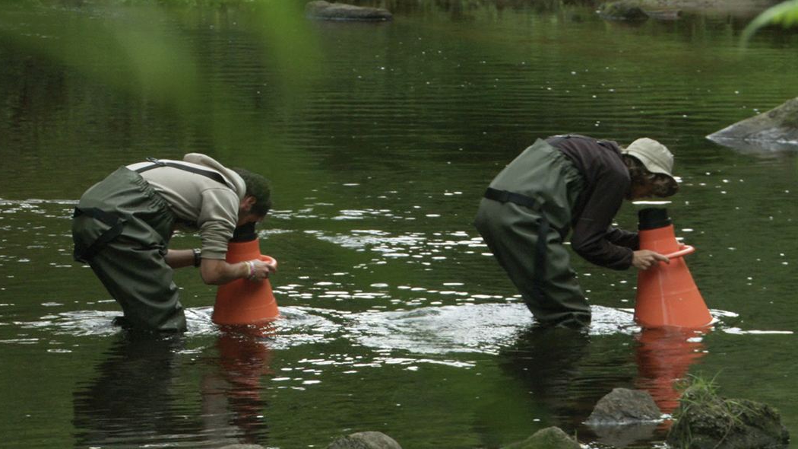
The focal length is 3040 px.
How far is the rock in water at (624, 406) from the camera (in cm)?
1257.0
